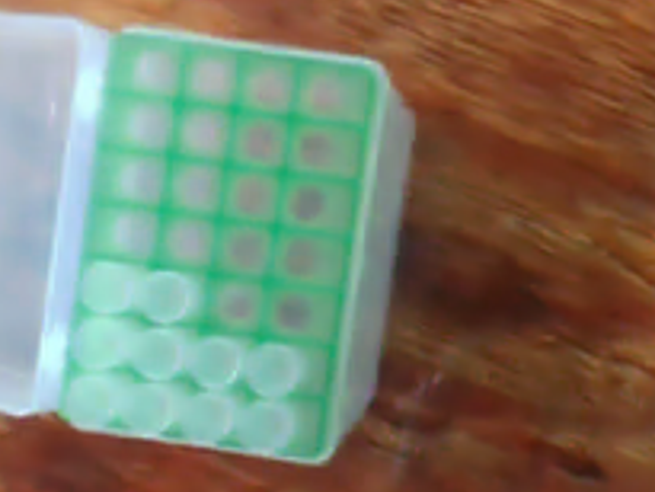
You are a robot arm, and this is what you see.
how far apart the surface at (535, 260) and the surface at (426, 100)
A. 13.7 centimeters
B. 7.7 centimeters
B.
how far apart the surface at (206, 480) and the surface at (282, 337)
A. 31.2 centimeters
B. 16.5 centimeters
B.
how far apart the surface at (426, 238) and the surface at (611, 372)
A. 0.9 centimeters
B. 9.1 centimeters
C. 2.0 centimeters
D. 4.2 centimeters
B.
